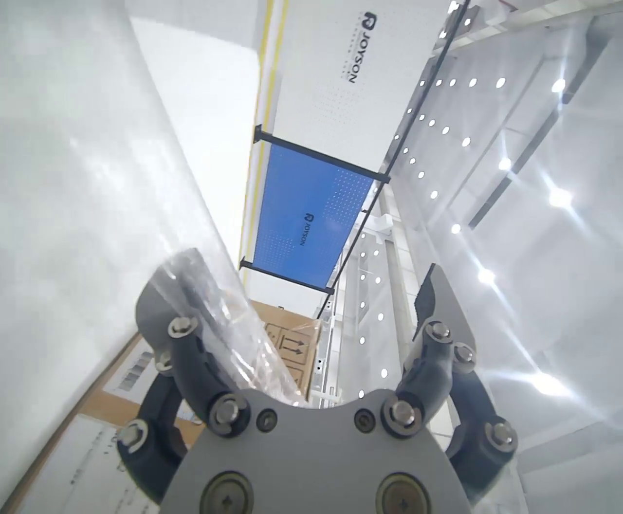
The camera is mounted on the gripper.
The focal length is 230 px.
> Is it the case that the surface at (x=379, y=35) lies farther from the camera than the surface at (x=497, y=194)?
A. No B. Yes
A
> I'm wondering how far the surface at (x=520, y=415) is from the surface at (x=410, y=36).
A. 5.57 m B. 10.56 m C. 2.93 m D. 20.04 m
A
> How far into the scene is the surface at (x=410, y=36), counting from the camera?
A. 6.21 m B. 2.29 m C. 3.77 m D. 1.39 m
D
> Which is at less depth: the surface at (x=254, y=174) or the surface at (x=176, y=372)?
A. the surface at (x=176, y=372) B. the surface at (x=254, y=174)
A
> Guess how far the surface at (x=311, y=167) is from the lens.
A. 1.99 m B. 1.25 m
A
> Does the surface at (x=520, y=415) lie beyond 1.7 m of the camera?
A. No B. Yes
B
